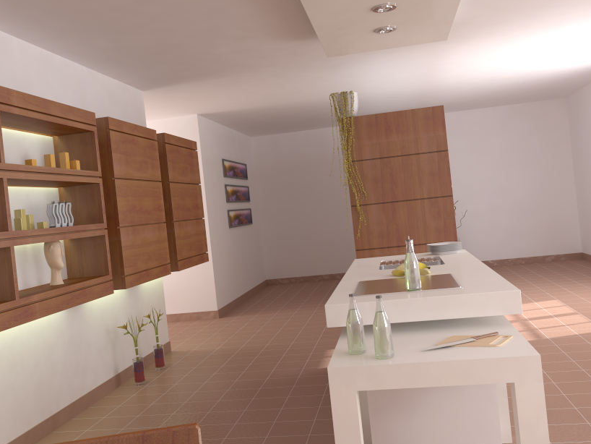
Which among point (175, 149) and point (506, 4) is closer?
point (506, 4)

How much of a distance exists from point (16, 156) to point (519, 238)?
821 cm

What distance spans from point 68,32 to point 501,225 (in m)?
7.80

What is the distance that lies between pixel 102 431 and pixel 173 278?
4014 millimetres

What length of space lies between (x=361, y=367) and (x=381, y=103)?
6598mm

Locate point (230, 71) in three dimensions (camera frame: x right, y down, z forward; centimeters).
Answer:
(-58, -133, 565)

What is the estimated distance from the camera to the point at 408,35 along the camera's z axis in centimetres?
451

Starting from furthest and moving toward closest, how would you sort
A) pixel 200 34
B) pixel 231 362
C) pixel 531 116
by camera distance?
1. pixel 531 116
2. pixel 231 362
3. pixel 200 34

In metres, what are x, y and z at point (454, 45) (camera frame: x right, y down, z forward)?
(1.38, -1.53, 5.56)

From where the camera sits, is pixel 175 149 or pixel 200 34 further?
pixel 175 149

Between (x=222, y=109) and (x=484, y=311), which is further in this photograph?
(x=222, y=109)

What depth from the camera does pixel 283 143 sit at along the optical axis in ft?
34.9

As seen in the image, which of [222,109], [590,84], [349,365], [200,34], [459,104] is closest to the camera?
[349,365]

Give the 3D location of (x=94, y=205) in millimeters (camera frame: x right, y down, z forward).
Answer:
(-1323, -112, 4185)

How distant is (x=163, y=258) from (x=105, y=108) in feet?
4.33

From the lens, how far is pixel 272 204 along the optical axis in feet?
35.1

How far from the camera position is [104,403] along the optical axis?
454 centimetres

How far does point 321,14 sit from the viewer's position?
149 inches

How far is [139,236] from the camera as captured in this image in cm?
472

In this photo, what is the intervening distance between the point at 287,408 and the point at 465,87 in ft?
17.2

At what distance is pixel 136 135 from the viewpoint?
488cm

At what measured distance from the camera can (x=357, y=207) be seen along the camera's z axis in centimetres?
576

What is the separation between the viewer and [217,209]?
8250mm
